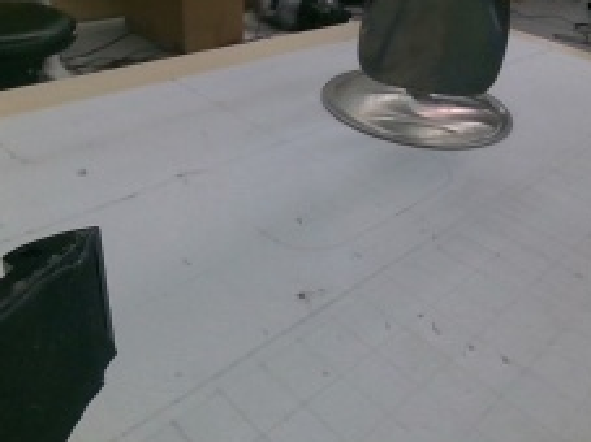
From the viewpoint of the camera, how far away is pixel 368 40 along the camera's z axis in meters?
0.326

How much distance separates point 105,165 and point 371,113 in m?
0.188

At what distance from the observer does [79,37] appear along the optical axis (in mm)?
2360

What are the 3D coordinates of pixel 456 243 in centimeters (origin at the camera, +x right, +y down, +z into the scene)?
(8.5, 1.2, 29.2)

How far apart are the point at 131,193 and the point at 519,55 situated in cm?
44.2

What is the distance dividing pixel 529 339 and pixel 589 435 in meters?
0.048

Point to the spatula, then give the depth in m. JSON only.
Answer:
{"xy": [436, 6], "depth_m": 0.301}

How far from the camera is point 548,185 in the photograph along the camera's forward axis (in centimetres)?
35.0

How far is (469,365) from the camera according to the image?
22.5 cm

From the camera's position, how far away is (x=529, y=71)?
533 mm

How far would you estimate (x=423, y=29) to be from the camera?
12.14 inches

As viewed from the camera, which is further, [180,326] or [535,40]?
[535,40]

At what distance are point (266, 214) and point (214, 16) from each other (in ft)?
6.898

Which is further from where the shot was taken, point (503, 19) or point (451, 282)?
point (503, 19)

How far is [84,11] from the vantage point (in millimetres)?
2487

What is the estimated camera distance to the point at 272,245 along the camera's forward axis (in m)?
0.280

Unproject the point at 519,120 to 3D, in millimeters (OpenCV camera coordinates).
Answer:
(175, -78, 432)

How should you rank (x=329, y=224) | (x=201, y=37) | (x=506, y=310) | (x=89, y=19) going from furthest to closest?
1. (x=89, y=19)
2. (x=201, y=37)
3. (x=329, y=224)
4. (x=506, y=310)
